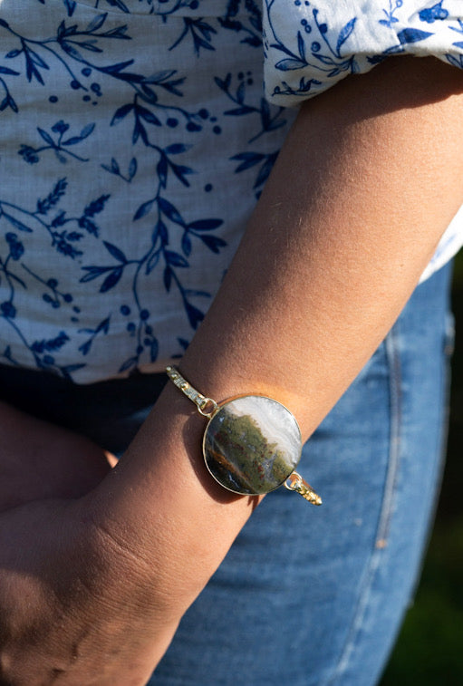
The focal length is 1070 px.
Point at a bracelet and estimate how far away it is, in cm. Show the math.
Position in the image: (249, 443)
Edges: (166, 369), (320, 503)
Apparent size = sqrt((320 - 166)^2 + (503 - 369)^2) = 204 px
Physical size: about 6.5 cm
Depth = focal length * physical size / apparent size = 1070 * 6.5 / 204 = 34.1 cm
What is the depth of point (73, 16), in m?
0.344
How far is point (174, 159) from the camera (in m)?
0.373
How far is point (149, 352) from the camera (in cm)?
39.5
